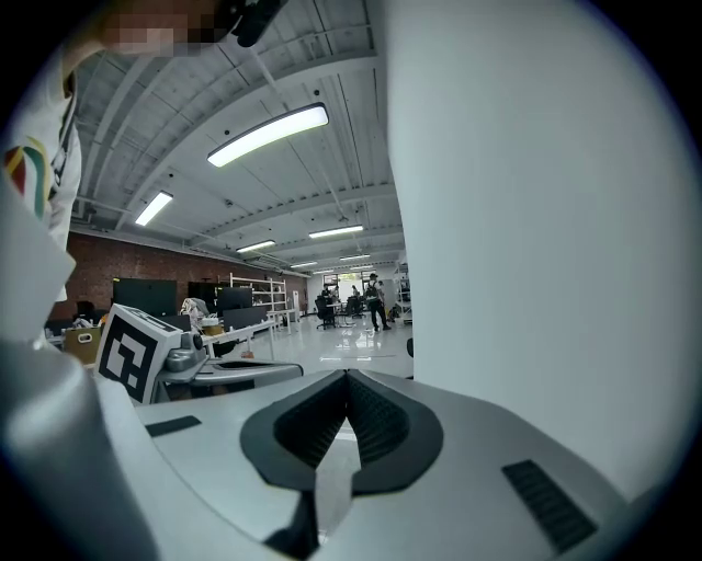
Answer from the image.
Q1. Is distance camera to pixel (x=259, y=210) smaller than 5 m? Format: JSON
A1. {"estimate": true}

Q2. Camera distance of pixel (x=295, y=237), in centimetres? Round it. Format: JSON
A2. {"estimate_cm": 440}

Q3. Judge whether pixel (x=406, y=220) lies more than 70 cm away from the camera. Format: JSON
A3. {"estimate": true}

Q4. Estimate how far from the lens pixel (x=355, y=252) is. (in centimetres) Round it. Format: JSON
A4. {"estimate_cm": 467}

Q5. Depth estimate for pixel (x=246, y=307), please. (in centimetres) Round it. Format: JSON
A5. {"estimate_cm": 215}

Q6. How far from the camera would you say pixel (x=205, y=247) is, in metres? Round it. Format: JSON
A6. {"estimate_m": 3.76}

